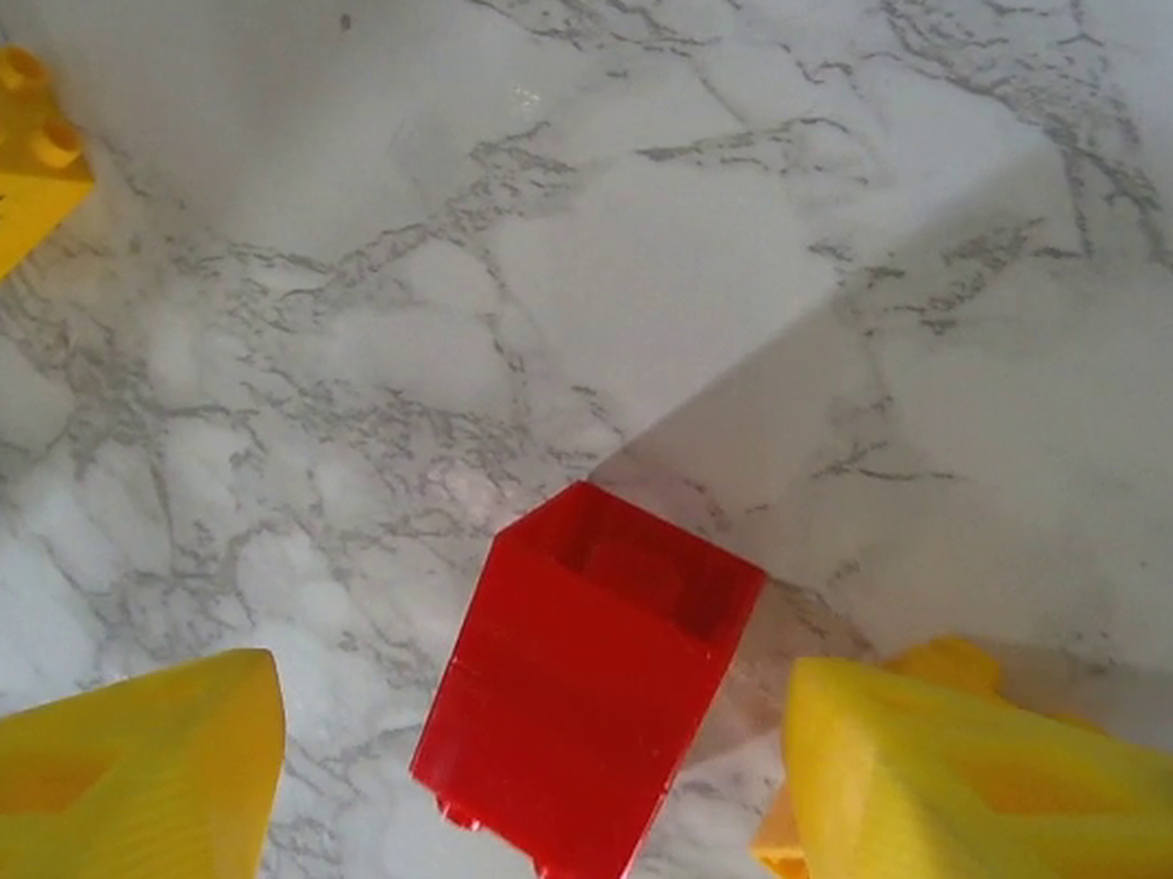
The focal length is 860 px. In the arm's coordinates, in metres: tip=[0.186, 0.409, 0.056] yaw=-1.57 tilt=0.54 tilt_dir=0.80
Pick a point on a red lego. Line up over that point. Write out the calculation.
Red lego: at (584, 699)
Spot straight below the gripper: (571, 660)
Offset right in the image ≈ 0.002 m
Offset up in the image ≈ -0.005 m
Image right, in the arm's axes = (cos(yaw), sin(yaw)) = (cos(-1.57), sin(-1.57)) = (0.001, -1.000)
Image up, in the arm's axes = (-sin(yaw), cos(yaw)) = (1.000, 0.001)
Move = offset right × image right + offset up × image up = 0.002 × (0.001, -1.000) + (-0.005) × (1.000, 0.001) = (-0.005, -0.002) m
Target = tip + move = (0.186, 0.409) + (-0.005, -0.002) = (0.181, 0.407) m
Length of the move = √((-0.005)² + (-0.002)²) = 0.005 m
Lined up before the move (within 0.02 m)? 0.005 < 0.02, so yes
